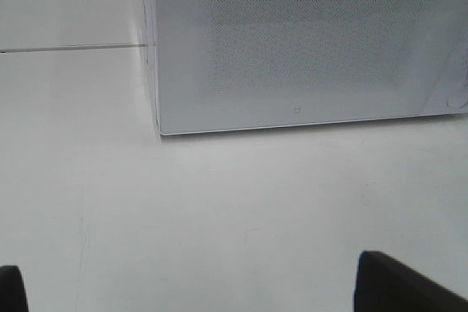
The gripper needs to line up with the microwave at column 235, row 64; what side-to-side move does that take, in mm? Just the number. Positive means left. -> -53
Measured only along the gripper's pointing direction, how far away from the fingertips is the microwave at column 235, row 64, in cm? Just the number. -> 38.7
